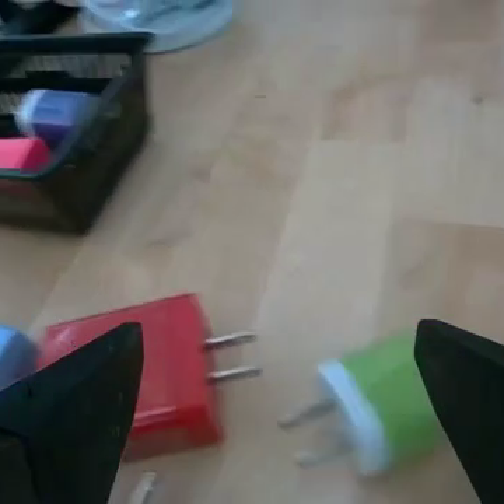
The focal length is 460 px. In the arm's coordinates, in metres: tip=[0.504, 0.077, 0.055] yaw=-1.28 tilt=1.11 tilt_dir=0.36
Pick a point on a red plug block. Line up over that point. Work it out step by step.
Red plug block: pixel (177, 367)
Where the gripper would land: (290, 426)
Gap right in the image ≈ -0.033 m
Gap up in the image ≈ 0.010 m
Image right, in the arm's axes = (cos(yaw), sin(yaw)) = (cos(-1.28), sin(-1.28)) = (0.287, -0.958)
Image up, in the arm's axes = (-sin(yaw), cos(yaw)) = (0.958, 0.287)
Move = gap right × image right + gap up × image up = -0.033 × (0.287, -0.958) + 0.010 × (0.958, 0.287) = (0.000, 0.034) m
Target = tip + move = (0.504, 0.077) + (0.000, 0.034) = (0.504, 0.111) m
Distance to move = √(0.000² + 0.034²) = 0.034 m
Lined up to begin with (within 0.02 m)? 0.034 ≥ 0.02, so no
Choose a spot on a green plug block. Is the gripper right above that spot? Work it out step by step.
Green plug block: pixel (387, 406)
Where the gripper would land: (290, 426)
Gap right in the image ≈ 0.028 m
Gap up in the image ≈ -0.004 m
Image right, in the arm's axes = (cos(yaw), sin(yaw)) = (cos(-1.28), sin(-1.28)) = (0.287, -0.958)
Image up, in the arm's axes = (-sin(yaw), cos(yaw)) = (0.958, 0.287)
Move = gap right × image right + gap up × image up = 0.028 × (0.287, -0.958) + (-0.004) × (0.958, 0.287) = (0.004, -0.028) m
Target = tip + move = (0.504, 0.077) + (0.004, -0.028) = (0.508, 0.049) m
Distance to move = √(0.004² + (-0.028)²) = 0.028 m
Lined up (within 0.02 m)? 0.028 ≥ 0.02, so no
